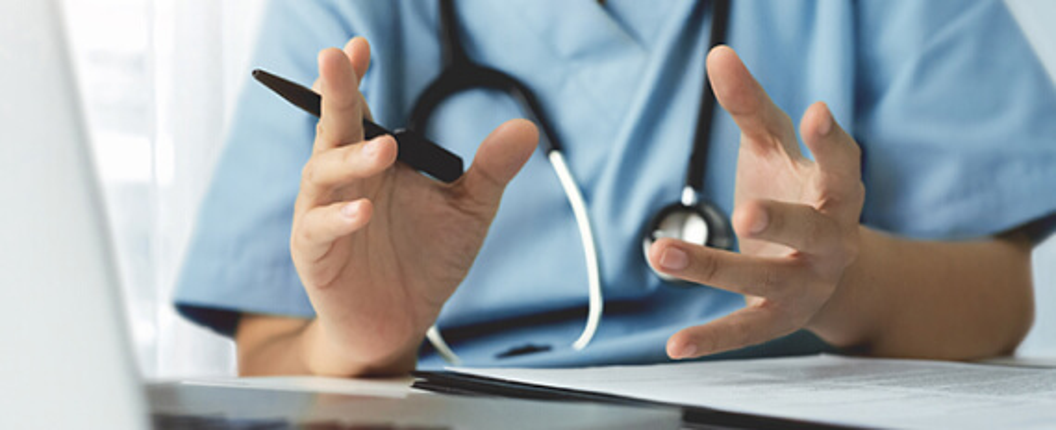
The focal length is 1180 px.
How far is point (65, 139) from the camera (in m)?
0.28
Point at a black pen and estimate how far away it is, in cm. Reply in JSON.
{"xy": [371, 130], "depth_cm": 58.0}
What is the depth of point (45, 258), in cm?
28.1
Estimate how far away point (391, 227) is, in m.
0.62
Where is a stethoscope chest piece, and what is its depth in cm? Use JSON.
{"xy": [688, 228], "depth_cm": 68.6}
